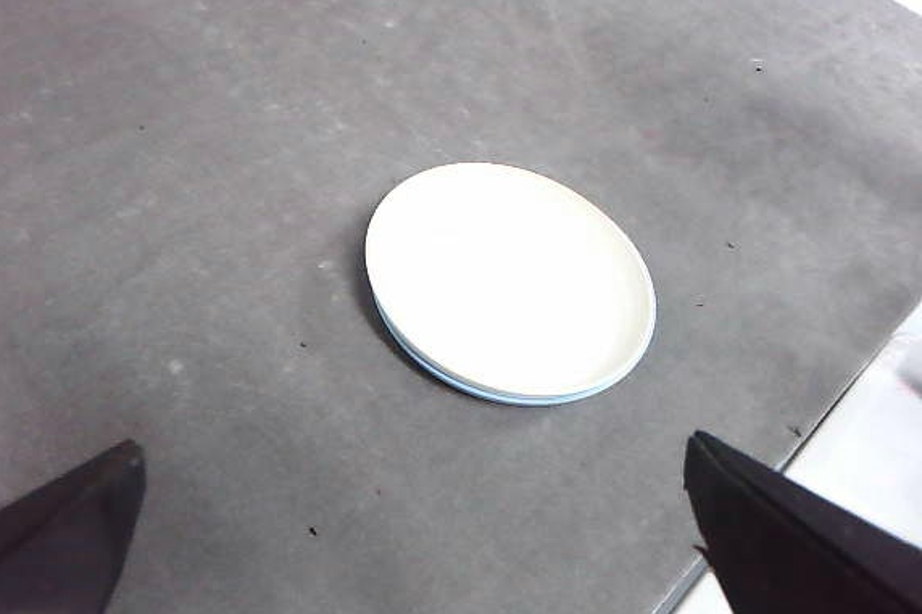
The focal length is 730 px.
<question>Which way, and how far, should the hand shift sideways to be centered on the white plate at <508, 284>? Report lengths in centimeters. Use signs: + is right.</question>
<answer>6.4</answer>
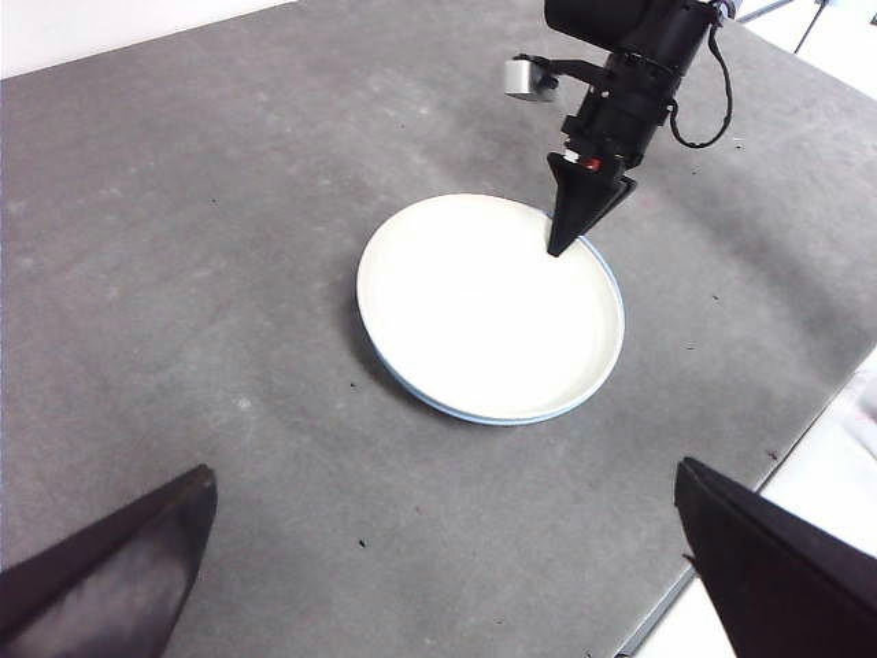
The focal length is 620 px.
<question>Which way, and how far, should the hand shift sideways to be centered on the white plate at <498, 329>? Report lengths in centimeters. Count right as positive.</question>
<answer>3.8</answer>
